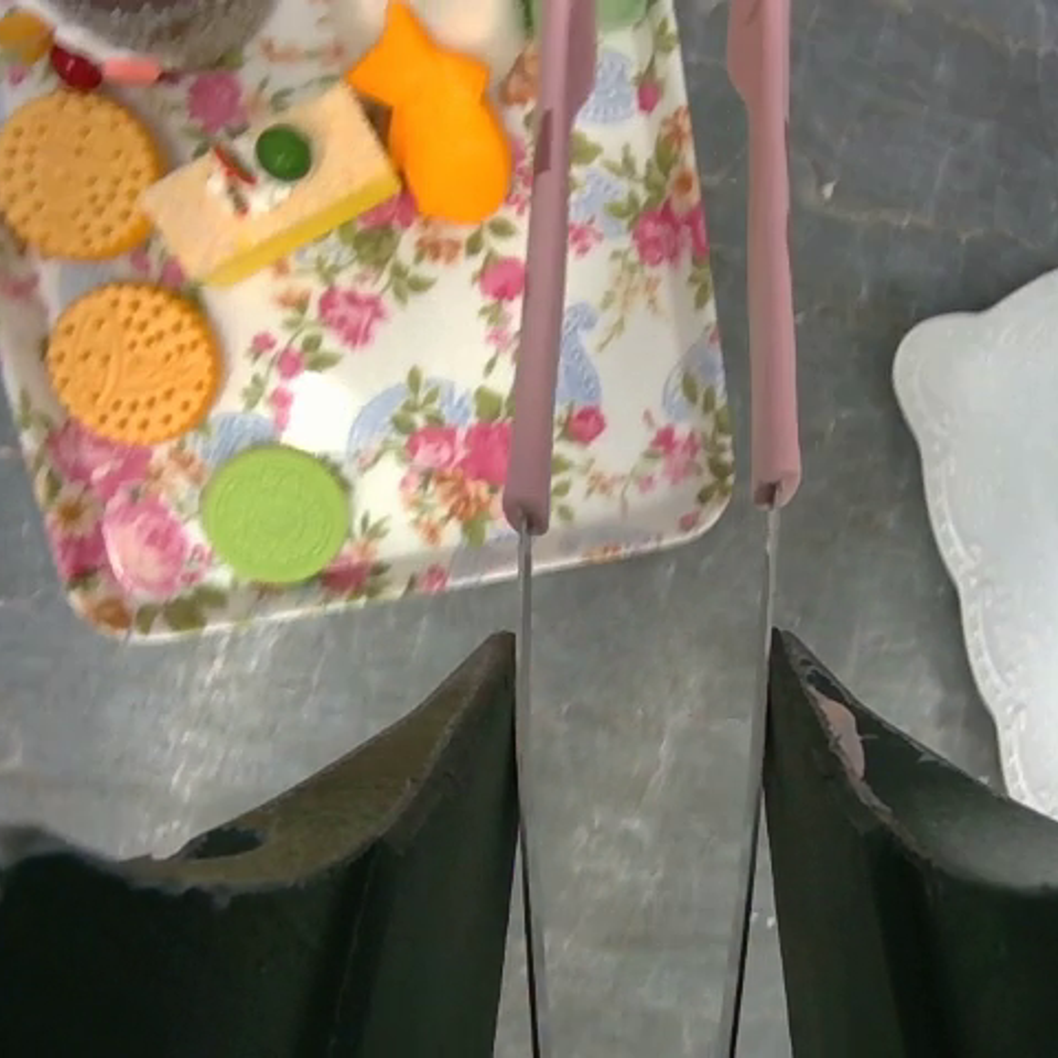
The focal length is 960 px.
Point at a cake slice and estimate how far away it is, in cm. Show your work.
Pixel: (278, 186)
Opposite edges: (166, 247), (372, 133)
Size in the image = sqrt((372 - 166)^2 + (247 - 133)^2) = 235 px
Actual size: about 6.4 cm
Depth = focal length * actual size / size in the image = 960 * 6.4 / 235 = 26.1 cm
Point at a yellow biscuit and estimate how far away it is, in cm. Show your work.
Pixel: (78, 164)
Opposite edges: (78, 93), (78, 258)
Size in the image = 258 - 93 = 165 px
Actual size: about 4.6 cm
Depth = focal length * actual size / size in the image = 960 * 4.6 / 165 = 26.8 cm
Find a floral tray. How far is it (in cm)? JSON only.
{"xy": [369, 331], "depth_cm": 30.3}
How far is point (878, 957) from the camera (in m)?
0.067
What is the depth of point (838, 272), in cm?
33.3
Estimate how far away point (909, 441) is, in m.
0.348
